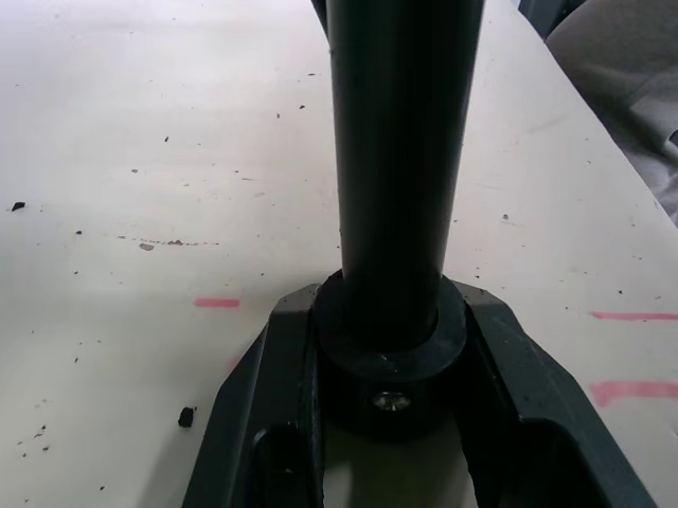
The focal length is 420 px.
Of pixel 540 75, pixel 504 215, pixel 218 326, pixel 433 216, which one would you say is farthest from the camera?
pixel 540 75

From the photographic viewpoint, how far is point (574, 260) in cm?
11.9

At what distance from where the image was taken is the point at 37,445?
0.084 m

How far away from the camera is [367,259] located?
0.063 meters

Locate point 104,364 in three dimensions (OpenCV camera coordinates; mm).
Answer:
(-55, 26, 96)

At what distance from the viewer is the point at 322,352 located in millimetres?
71

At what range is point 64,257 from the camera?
119 mm

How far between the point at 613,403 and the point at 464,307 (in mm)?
47

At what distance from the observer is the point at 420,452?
8.2 cm

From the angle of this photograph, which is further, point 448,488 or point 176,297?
point 176,297

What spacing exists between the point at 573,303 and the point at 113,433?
11.3 centimetres

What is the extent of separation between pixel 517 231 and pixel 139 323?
0.110 meters

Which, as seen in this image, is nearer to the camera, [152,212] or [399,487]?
[399,487]

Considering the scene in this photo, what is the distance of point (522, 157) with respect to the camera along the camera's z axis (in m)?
0.156

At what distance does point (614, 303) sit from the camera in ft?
0.357

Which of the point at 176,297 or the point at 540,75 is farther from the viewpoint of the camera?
the point at 540,75

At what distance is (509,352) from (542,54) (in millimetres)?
218

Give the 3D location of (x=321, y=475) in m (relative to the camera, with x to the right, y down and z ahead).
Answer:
(-0.003, 0.036, 0.067)

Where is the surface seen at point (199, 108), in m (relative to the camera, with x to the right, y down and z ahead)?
(-0.059, -0.061, 0.176)

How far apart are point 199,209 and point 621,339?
12.3cm

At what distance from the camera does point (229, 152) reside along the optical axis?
154 mm

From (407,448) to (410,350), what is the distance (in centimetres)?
2.6

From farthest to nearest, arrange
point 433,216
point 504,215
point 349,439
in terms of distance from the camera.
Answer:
point 504,215, point 349,439, point 433,216
